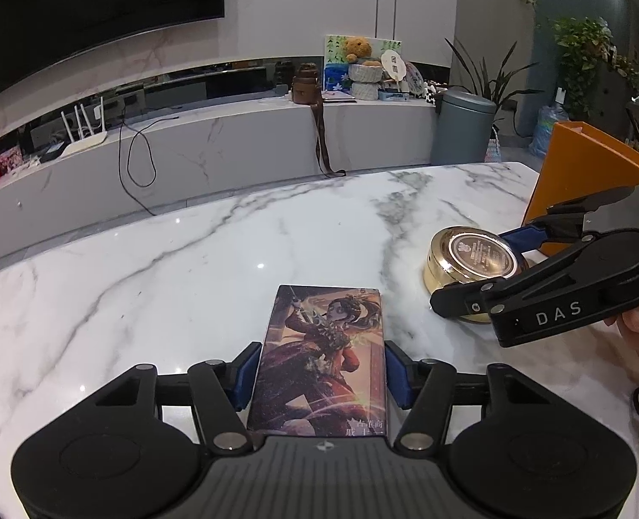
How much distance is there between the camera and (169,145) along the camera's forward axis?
1002mm

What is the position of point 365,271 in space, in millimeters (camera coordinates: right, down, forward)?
(33, 9, 225)

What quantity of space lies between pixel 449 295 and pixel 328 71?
4.545 ft

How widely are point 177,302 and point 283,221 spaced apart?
0.118 m

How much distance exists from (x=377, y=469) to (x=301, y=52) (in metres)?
1.476

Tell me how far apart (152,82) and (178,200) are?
54.5 centimetres

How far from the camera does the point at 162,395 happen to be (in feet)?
0.277

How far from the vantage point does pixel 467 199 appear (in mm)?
320

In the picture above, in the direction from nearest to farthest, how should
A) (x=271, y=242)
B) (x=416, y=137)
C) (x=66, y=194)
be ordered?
(x=271, y=242) → (x=66, y=194) → (x=416, y=137)

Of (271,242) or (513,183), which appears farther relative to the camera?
(513,183)

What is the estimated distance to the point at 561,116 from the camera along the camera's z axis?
1566 millimetres

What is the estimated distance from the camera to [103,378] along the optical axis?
148mm

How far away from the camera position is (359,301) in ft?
0.525

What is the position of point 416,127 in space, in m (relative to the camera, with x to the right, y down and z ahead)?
(0.434, -0.600, 1.300)

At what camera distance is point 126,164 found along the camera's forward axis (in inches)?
38.20

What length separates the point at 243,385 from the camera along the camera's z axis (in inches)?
4.17

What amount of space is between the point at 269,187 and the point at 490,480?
1.272 metres

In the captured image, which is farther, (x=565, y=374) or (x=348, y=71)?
(x=348, y=71)

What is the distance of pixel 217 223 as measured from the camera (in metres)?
0.273

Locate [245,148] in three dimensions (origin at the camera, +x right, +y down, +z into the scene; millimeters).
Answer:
(-276, -416, 1119)

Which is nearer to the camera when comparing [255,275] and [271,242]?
[255,275]

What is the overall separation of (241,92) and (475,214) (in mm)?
1293

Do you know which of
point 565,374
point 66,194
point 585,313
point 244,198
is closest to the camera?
point 585,313
